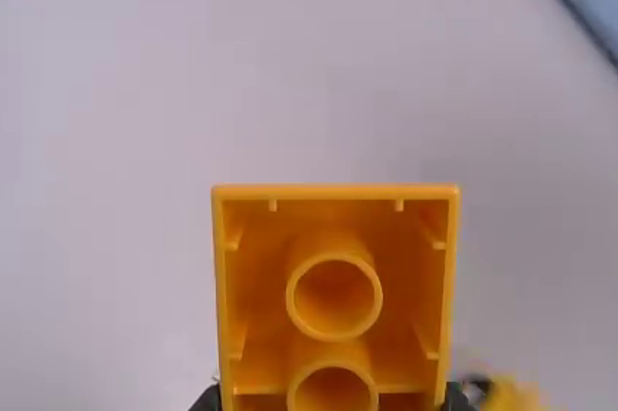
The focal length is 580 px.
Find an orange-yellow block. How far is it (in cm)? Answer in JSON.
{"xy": [335, 275], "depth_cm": 8.4}
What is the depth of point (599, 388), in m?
0.318
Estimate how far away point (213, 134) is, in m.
0.263
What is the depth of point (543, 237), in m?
0.345
